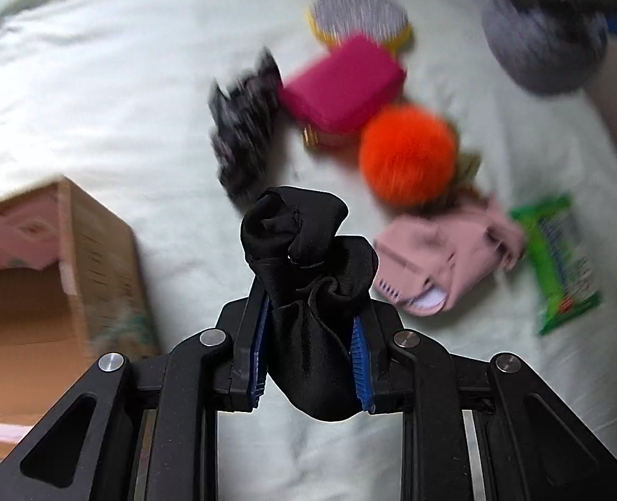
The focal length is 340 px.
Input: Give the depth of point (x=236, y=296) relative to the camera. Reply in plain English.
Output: Approximately 9.2 inches.
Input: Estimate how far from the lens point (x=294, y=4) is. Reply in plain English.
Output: 11.6 inches from the camera.
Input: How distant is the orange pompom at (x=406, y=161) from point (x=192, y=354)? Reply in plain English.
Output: Just about 7.1 inches.
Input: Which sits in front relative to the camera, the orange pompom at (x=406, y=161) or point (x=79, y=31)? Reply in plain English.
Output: I'd say the orange pompom at (x=406, y=161).
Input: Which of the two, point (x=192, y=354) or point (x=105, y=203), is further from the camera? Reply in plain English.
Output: The farther one is point (x=105, y=203).
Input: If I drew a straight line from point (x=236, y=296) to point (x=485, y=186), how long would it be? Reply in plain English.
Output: About 8.5 inches, straight-line.
